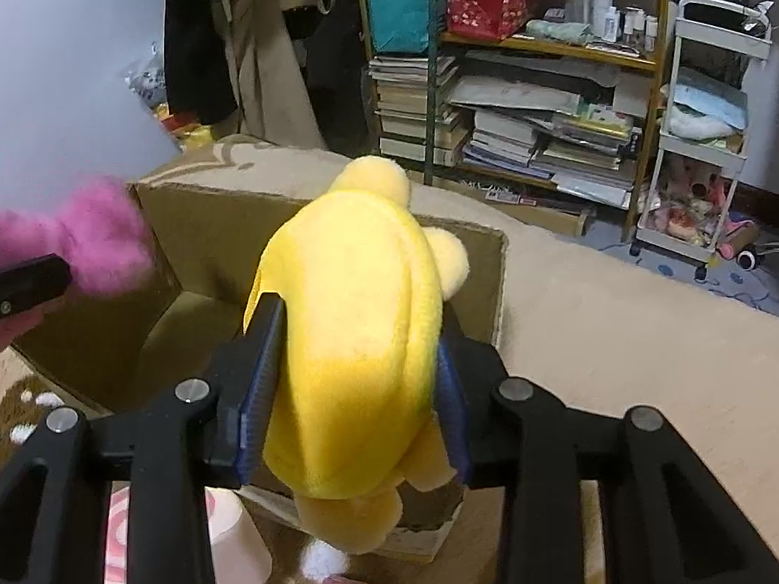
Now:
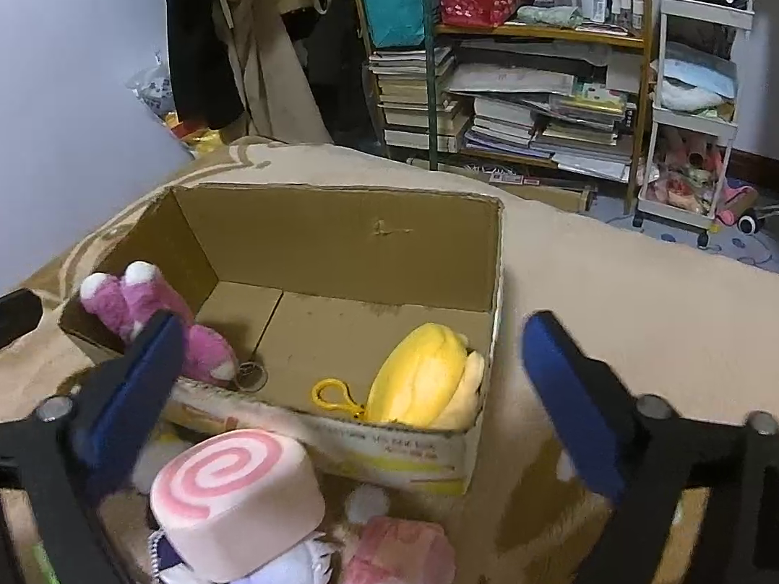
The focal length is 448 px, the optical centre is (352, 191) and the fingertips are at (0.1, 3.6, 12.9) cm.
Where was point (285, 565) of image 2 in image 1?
out of view
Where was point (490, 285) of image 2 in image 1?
[488, 325]
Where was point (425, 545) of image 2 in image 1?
out of view
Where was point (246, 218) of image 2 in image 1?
[212, 226]
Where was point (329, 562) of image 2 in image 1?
out of view
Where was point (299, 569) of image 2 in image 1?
out of view
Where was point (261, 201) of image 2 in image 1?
[230, 207]
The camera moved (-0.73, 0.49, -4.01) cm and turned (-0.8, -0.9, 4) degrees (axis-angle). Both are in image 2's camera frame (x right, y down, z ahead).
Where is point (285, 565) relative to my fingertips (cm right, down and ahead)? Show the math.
Same point in image 1: out of view, so can't triangulate
Estimated depth ≈ 16.0 cm
Right of the camera ≈ -3.3 cm
Down from the camera ≈ 18.4 cm
From the fingertips = (right, down, depth) - fingertips = (-3.3, 18.4, 16.0) - (0.1, 3.6, 12.9) = (-3.4, 14.8, 3.1) cm
Between the fingers? no
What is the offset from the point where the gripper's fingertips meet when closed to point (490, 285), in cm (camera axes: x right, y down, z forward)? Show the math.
Same point in image 1: (488, 325)
Lens distortion: too large to triangulate
Estimated depth ≈ 28.5 cm
Right of the camera ≈ 9.2 cm
Down from the camera ≈ 6.3 cm
From the fingertips = (right, down, depth) - fingertips = (9.2, 6.3, 28.5) - (0.1, 3.6, 12.9) = (9.1, 2.7, 15.6) cm
Between the fingers? no
